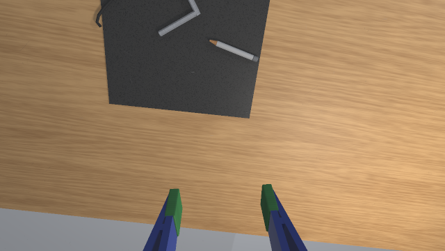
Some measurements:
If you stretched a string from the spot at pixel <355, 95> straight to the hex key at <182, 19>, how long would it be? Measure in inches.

13.0 inches.

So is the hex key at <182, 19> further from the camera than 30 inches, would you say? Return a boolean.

False

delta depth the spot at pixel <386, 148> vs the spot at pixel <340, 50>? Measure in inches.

3.0 inches.

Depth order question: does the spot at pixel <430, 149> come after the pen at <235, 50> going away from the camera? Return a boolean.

True

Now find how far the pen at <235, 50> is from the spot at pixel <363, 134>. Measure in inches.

11.9 inches.

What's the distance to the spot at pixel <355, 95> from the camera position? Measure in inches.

16.7 inches.

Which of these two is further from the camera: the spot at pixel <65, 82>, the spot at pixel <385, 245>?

The spot at pixel <385, 245>.

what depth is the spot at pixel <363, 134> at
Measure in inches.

18.0 inches.

